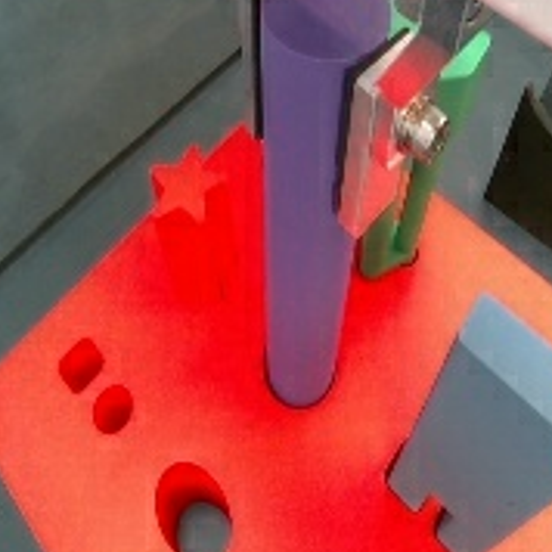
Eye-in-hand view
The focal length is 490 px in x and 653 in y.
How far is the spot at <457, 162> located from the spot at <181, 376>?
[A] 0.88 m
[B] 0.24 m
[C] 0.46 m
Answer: [B]
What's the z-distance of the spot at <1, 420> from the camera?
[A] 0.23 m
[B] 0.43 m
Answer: [A]
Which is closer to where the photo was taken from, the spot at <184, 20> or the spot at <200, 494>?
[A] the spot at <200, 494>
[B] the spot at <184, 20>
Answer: [A]
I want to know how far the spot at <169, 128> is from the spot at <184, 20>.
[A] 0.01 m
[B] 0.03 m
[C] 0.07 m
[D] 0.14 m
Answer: [C]
